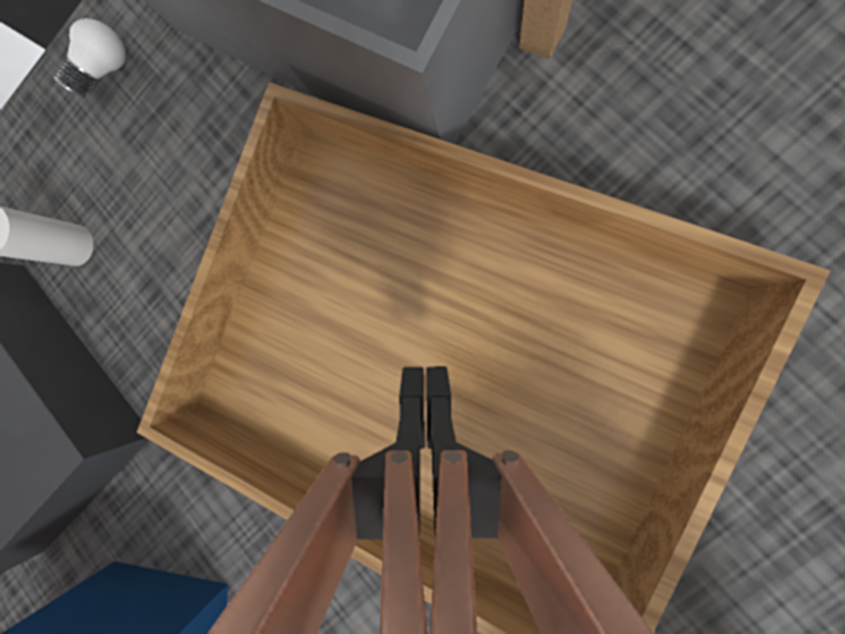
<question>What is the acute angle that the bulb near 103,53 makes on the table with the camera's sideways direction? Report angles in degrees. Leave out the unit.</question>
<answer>47</answer>
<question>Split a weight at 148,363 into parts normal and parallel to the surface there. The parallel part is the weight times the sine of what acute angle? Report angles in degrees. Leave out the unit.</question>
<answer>0</answer>
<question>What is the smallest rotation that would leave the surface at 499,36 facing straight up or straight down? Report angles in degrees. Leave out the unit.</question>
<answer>90</answer>
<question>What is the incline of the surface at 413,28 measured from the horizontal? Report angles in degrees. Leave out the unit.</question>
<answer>0</answer>
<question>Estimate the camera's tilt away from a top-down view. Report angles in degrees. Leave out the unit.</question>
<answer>11</answer>
